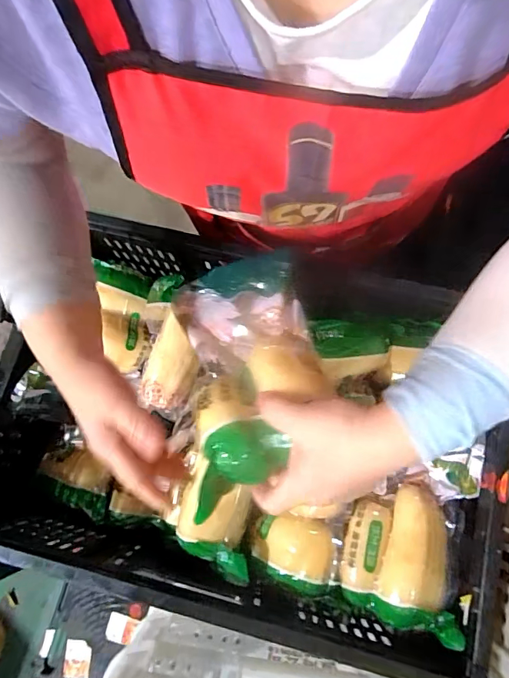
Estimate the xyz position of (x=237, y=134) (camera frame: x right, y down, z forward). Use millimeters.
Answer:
(-9, -109, 232)

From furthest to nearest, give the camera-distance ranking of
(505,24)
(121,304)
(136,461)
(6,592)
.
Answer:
1. (6,592)
2. (121,304)
3. (136,461)
4. (505,24)

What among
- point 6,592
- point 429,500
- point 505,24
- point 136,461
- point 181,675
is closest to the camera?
point 505,24

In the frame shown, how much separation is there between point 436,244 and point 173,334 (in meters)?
0.495

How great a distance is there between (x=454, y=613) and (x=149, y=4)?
57.1 centimetres

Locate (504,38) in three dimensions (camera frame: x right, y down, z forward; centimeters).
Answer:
(10.7, -12.8, 18.6)

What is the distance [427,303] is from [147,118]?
441 mm

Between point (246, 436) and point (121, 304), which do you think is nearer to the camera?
point (246, 436)

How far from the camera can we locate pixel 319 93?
8.23 inches

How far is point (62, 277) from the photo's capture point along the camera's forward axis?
0.370m

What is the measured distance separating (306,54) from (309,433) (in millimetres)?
223

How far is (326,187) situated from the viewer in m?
0.264

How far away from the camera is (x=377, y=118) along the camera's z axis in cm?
21.2

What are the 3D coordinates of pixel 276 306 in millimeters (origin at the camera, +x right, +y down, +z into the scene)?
(22, -32, 430)

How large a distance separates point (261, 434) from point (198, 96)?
23.1cm

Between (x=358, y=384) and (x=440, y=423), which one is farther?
(x=358, y=384)

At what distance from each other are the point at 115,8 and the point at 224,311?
0.289 meters

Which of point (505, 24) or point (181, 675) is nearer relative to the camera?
point (505, 24)

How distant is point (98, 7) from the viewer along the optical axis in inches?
7.27

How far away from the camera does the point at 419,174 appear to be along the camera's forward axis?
25.8 centimetres

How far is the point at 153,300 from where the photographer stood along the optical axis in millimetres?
557

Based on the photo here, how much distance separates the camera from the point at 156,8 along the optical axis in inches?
7.35

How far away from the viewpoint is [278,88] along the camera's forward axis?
212mm
